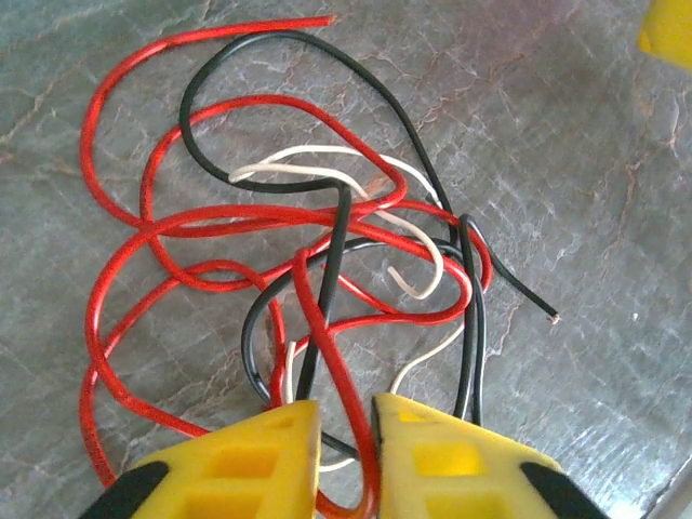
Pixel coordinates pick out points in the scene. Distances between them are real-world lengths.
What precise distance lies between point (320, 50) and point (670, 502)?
0.854 feet

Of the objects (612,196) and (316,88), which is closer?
(316,88)

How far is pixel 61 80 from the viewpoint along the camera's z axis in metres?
0.131

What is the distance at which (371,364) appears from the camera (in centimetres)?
15.5

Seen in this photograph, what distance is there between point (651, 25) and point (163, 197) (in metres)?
0.163

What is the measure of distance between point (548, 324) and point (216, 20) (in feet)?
0.609

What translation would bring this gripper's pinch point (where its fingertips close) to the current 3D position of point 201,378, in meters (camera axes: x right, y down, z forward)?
(-0.045, 0.002, 0.039)

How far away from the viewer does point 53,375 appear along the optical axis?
11.8 cm

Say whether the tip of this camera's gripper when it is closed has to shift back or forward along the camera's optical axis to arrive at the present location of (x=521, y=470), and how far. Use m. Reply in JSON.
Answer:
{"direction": "back", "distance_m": 0.033}

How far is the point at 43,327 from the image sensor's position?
11.9cm

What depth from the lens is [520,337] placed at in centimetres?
18.3

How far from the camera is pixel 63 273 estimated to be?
0.404 feet

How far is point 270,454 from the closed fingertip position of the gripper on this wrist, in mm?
27

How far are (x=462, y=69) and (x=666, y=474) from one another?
0.217 meters

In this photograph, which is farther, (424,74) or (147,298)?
(424,74)

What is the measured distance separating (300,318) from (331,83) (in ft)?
0.305

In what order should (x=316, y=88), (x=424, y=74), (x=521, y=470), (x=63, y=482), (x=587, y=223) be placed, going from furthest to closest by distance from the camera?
(x=587, y=223)
(x=424, y=74)
(x=316, y=88)
(x=63, y=482)
(x=521, y=470)

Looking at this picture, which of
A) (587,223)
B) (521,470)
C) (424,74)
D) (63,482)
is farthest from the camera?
(587,223)

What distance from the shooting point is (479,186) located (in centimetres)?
18.9

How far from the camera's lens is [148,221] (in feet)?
0.428

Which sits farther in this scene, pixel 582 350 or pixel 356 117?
pixel 582 350

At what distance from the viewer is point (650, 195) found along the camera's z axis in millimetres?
236

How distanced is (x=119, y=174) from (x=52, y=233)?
0.026m

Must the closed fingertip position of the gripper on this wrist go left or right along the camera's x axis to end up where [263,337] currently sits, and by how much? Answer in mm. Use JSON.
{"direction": "left", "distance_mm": 27}

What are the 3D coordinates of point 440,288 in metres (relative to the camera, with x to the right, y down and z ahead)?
(0.040, 0.011, 0.172)

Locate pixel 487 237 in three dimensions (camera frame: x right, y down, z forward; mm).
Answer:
(64, -10, 186)

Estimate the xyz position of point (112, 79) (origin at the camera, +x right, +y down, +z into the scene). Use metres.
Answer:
(-0.073, -0.058, 0.135)
